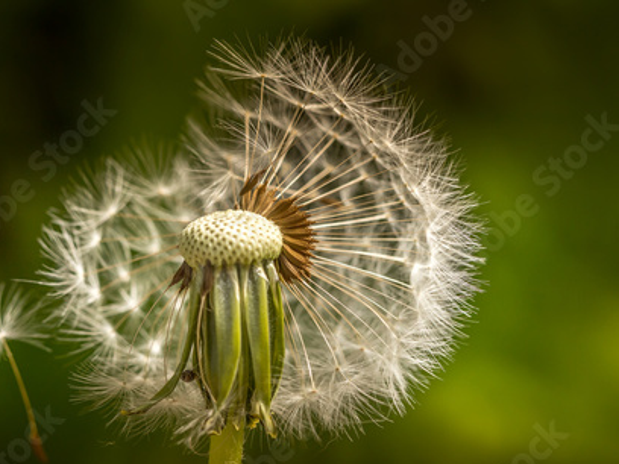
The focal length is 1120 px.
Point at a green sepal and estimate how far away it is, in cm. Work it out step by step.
Position in the image: (222, 337)
Edge pixels: (219, 410), (226, 267)
Size in the image = √((226 - 219)² + (410 - 267)²) = 143 px
True size ≈ 1.3 cm
Distance from the camera = focal length · true size / size in the image = 1120 · 1.3 / 143 = 10.2 cm
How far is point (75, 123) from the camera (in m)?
0.157
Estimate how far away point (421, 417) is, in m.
0.147
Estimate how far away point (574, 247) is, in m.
0.150
